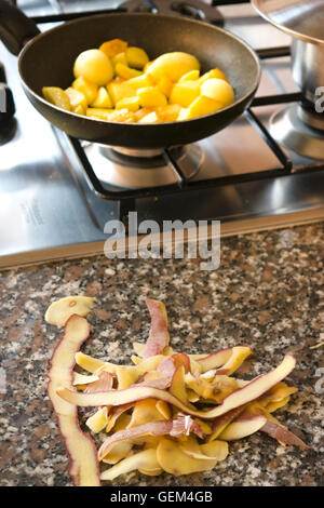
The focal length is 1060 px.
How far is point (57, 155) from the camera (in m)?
1.151
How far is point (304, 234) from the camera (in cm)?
107.2
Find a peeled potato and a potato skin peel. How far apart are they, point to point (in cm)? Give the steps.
Peeled potato: pixel (173, 66), depth ≈ 114.3 cm
Potato skin peel: pixel (173, 400), depth ≈ 85.9 cm
Gap across the image ≈ 32.2 cm
Depth gap = 114.3 - 85.9 = 28.4 cm
Distance = sqrt(gap across the image^2 + depth gap^2) = sqrt(32.2^2 + 28.4^2) = 42.9 cm
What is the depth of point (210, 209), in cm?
108.6
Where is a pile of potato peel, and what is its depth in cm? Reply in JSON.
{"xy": [156, 402], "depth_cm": 86.4}
